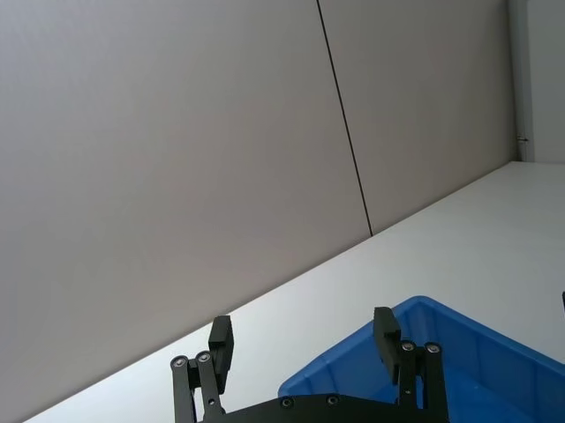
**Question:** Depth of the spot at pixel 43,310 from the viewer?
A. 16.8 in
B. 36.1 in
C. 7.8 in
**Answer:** A.

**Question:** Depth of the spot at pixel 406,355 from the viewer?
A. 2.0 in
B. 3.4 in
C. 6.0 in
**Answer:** C.

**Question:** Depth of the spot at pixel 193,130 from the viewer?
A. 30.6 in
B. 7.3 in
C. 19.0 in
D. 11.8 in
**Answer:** C.

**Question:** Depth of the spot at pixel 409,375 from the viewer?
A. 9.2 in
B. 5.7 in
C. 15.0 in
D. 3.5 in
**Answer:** B.

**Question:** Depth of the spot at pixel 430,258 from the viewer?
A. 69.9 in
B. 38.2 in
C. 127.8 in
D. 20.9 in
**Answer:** D.

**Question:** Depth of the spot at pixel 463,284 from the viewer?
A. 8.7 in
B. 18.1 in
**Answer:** B.

